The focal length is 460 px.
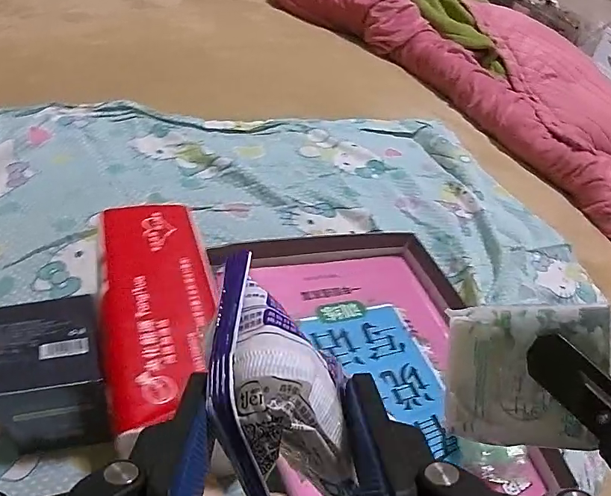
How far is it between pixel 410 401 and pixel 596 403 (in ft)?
0.773

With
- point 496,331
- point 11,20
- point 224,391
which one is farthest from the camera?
point 11,20

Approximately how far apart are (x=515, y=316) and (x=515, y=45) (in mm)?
1063

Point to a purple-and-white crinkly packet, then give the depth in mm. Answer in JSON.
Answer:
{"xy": [267, 382], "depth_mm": 98}

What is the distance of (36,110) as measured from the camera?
1.606 ft

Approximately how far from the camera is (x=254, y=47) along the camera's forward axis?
0.827 meters

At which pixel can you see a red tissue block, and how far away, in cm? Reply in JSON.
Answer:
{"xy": [154, 322], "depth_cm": 24.4}

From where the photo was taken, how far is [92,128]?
1.650ft

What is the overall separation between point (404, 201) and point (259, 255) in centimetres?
24.5

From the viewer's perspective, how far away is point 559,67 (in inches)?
36.61

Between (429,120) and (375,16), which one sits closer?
(429,120)

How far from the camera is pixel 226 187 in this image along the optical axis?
49.5 cm

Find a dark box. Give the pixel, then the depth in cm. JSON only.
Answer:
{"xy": [42, 374], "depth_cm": 22.1}

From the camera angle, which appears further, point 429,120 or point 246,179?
point 429,120

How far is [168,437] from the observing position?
0.086m

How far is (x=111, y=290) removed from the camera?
254 millimetres

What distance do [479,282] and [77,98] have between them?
0.544 m

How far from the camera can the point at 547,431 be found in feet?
0.469

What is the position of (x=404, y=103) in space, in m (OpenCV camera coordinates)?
(0.185, -0.269, 0.813)

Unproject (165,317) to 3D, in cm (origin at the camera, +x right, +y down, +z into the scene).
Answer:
(-7.9, 3.9, 24.9)
